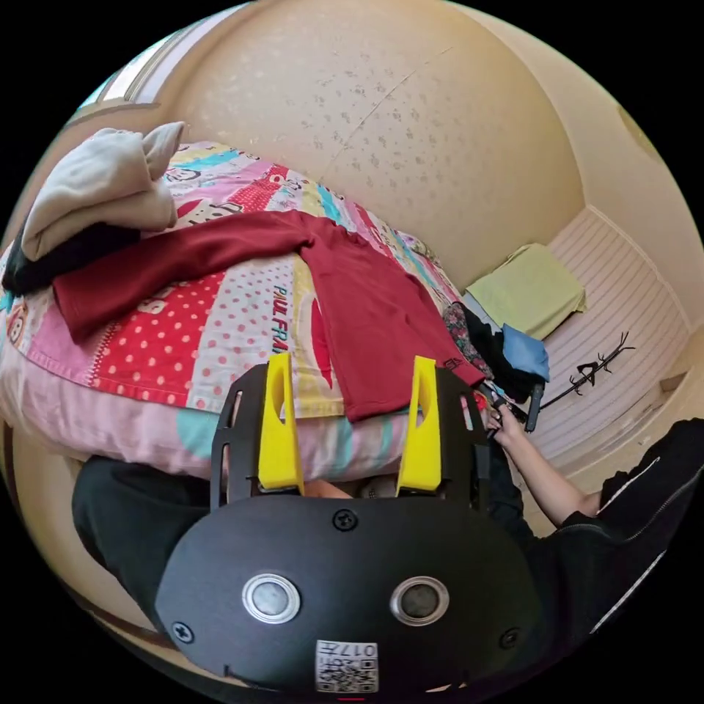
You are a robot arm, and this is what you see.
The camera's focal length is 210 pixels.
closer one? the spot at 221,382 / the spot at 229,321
the spot at 221,382
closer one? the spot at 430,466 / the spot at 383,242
the spot at 430,466
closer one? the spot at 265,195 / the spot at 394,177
the spot at 265,195
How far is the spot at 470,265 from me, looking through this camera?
~79.7 in
